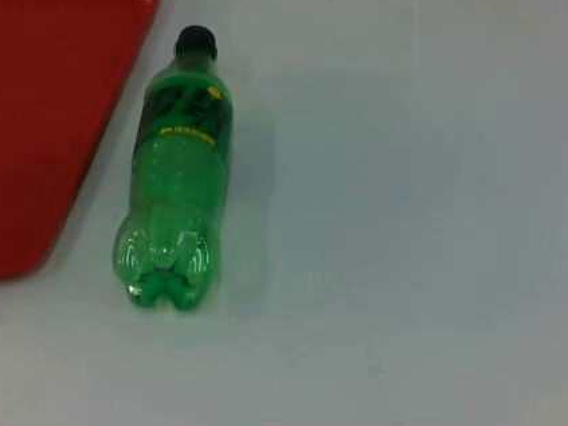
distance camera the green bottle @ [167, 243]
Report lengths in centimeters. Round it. 46
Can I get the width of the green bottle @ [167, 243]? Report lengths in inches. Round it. 2
